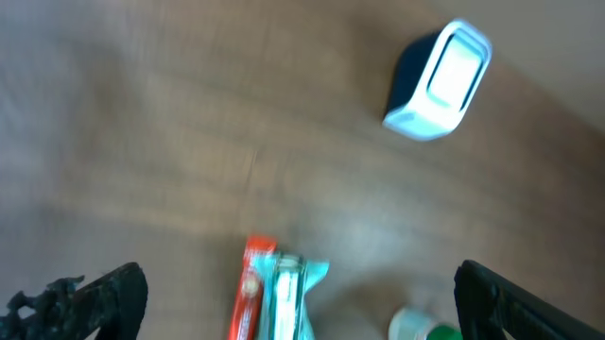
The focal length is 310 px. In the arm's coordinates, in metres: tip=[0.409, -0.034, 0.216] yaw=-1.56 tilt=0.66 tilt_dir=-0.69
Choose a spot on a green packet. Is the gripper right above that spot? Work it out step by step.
Green packet: at (290, 274)
Going straight down, the gripper lands at: (195, 210)
Error right in the image ≈ 0.073 m
Error up in the image ≈ -0.053 m
Image right, in the arm's axes = (cos(yaw), sin(yaw)) = (cos(-1.56), sin(-1.56)) = (0.011, -1.000)
Image up, in the arm's axes = (-sin(yaw), cos(yaw)) = (1.000, 0.011)
Move = error right × image right + error up × image up = 0.073 × (0.011, -1.000) + (-0.053) × (1.000, 0.011) = (-0.052, -0.074) m
New position = tip + move = (0.409, -0.034) + (-0.052, -0.074) = (0.357, -0.108) m
Length of the move = √((-0.052)² + (-0.074)²) = 0.090 m
Lined up (within 0.02 m)? 0.090 ≥ 0.02, so no
